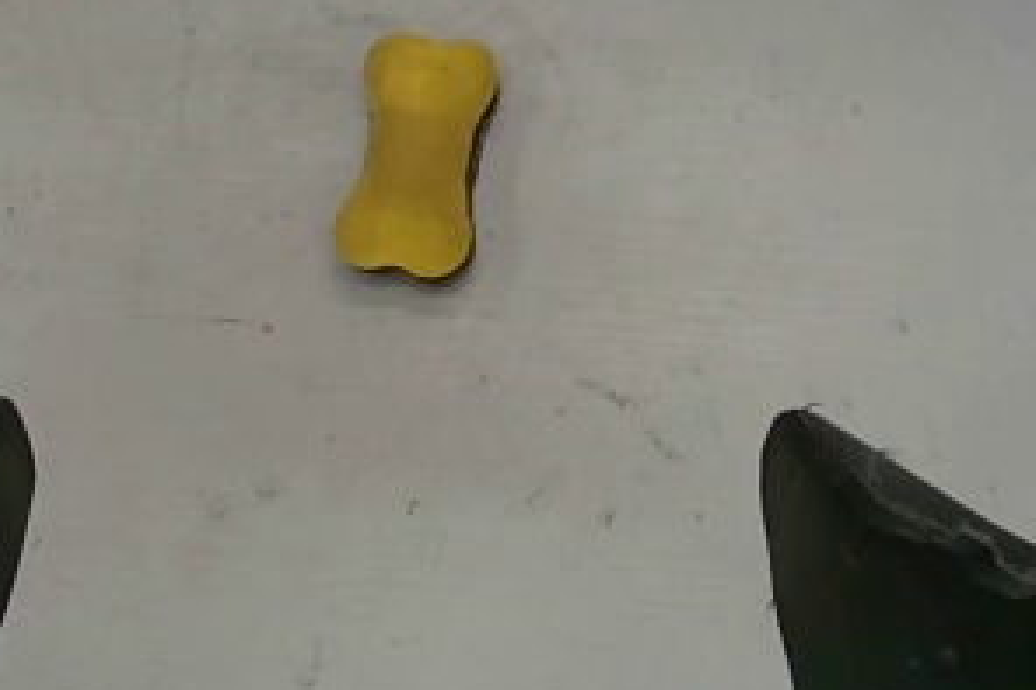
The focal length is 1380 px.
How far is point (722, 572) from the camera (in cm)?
39.2
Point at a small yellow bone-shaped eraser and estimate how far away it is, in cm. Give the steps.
Location: (404, 218)
Edge pixels: (400, 267), (436, 43)
Apparent size = sqrt((436 - 400)**2 + (267 - 43)**2) = 227 px
Actual size ~ 6.8 cm
Distance from the camera = focal length * actual size / apparent size = 1380 * 6.8 / 227 = 41.3 cm
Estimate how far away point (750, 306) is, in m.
0.404
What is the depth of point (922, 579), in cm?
10.0
